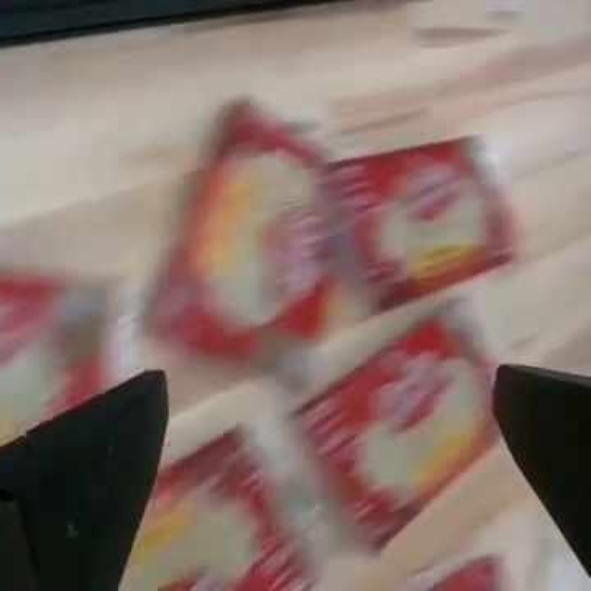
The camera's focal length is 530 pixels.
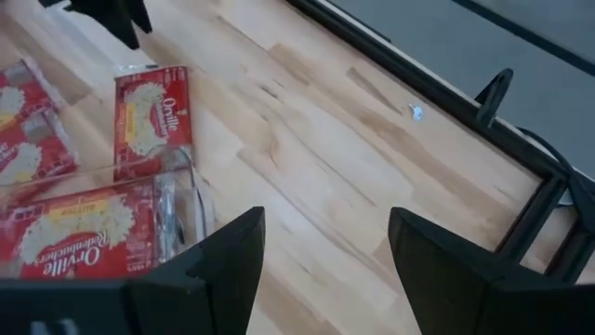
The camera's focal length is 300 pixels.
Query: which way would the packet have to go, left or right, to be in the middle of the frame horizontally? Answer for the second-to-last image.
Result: Left
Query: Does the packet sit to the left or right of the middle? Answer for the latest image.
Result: Left
